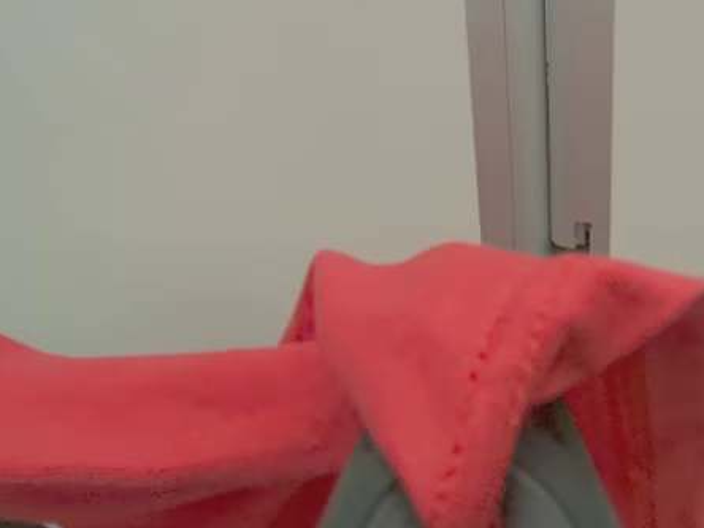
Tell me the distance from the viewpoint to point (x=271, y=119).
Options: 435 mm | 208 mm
435 mm
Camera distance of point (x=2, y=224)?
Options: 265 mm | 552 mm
552 mm
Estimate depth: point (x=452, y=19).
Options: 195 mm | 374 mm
374 mm
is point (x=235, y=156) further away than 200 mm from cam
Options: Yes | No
Yes
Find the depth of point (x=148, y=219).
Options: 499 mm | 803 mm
499 mm
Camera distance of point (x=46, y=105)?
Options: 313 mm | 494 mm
494 mm
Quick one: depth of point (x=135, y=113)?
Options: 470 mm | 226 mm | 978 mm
470 mm
